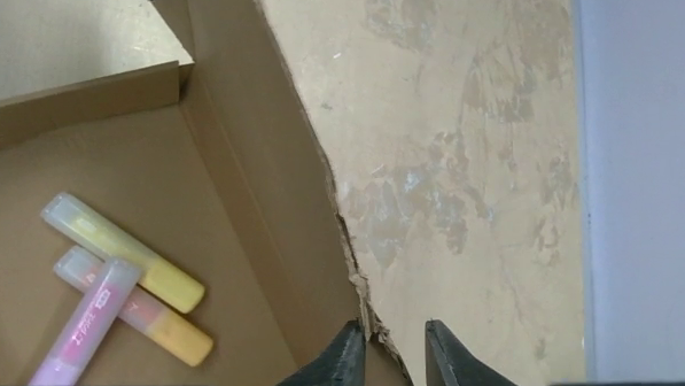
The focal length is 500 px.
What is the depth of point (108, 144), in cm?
36.8
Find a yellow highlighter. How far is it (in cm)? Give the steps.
Location: (70, 217)
Edge pixels: (50, 203), (197, 302)
Size in pixels = √((197 - 50)² + (302 - 203)²) = 177 px
True size ≈ 11.8 cm
Distance = focal length · true size / size in pixels = 500 · 11.8 / 177 = 33.3 cm
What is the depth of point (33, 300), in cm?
33.5
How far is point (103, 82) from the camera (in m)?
0.324
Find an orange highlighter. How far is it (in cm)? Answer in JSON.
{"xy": [155, 321], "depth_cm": 35.0}
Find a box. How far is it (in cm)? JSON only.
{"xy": [179, 144], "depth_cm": 39.2}
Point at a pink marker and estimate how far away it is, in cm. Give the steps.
Location: (74, 349)
Edge pixels: (70, 319), (101, 338)
Size in pixels = √((101 - 70)² + (338 - 319)²) = 36 px
True size ≈ 2.3 cm
Distance = focal length · true size / size in pixels = 500 · 2.3 / 36 = 31.9 cm
